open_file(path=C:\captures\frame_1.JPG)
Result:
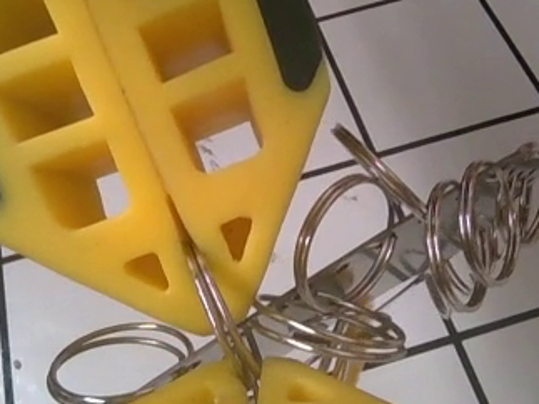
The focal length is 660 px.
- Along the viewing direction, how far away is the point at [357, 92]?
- about 14.5 inches
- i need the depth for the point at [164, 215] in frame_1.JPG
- about 3.4 inches
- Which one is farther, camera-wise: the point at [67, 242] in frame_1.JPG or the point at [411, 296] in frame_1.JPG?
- the point at [411, 296] in frame_1.JPG
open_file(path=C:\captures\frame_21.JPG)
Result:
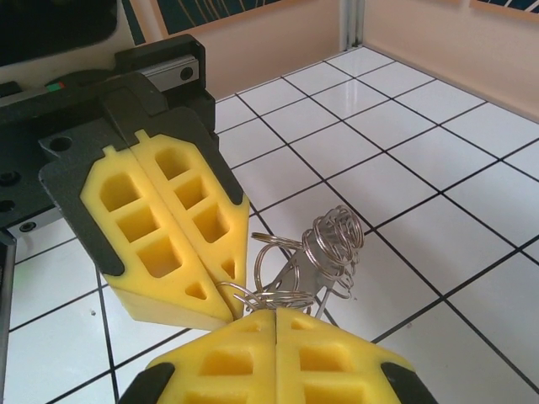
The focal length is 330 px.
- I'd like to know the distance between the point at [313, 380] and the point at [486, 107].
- about 22.5 inches
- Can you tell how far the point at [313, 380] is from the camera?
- about 2.3 inches
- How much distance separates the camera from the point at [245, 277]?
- about 4.2 inches
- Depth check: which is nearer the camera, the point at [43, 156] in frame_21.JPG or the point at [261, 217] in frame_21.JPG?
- the point at [43, 156] in frame_21.JPG
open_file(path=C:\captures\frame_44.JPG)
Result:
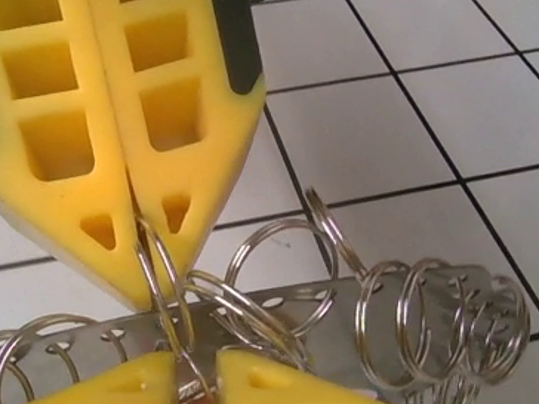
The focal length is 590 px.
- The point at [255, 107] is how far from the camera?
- about 3.7 inches
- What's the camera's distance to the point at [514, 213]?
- about 14.5 inches
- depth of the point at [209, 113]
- about 3.6 inches
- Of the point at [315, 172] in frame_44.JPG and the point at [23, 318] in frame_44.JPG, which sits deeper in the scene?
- the point at [315, 172] in frame_44.JPG
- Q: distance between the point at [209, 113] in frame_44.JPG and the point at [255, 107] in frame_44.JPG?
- about 0.3 inches
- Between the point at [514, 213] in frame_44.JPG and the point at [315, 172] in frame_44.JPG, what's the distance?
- about 4.7 inches
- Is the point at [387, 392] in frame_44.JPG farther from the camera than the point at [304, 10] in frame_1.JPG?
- yes
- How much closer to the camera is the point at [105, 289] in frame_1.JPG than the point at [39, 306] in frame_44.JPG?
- 8.3 inches
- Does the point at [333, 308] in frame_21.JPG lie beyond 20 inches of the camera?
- no
